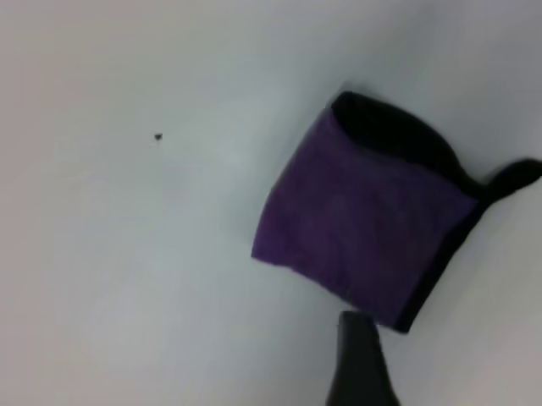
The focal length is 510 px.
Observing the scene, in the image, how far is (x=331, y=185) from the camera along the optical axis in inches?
11.62

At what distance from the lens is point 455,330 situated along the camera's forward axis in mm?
338

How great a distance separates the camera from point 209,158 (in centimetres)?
30.6

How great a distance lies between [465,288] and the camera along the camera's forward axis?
0.33m

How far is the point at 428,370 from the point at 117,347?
0.21m

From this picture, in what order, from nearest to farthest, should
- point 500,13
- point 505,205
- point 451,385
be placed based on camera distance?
point 500,13 → point 505,205 → point 451,385

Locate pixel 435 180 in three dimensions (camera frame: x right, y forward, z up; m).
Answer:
(0.098, 0.300, 0.016)

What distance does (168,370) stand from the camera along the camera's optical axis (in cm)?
34.8

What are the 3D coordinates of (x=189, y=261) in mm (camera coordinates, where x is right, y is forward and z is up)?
(-49, 325, -34)

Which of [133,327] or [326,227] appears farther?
[133,327]

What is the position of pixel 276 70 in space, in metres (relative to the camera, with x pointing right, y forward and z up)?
(0.006, 0.291, 0.077)

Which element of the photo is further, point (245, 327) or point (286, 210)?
point (245, 327)

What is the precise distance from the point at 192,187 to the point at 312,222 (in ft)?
0.25

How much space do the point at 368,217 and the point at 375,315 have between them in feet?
0.22

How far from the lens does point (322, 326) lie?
338 millimetres

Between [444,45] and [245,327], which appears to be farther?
[245,327]

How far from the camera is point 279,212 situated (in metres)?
0.30

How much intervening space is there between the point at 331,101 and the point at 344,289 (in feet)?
0.38

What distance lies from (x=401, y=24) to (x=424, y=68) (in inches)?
1.08

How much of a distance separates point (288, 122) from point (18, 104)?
155 mm

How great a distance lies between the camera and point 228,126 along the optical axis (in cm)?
30.0

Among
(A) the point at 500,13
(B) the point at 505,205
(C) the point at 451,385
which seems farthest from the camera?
(C) the point at 451,385

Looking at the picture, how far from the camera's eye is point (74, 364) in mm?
346
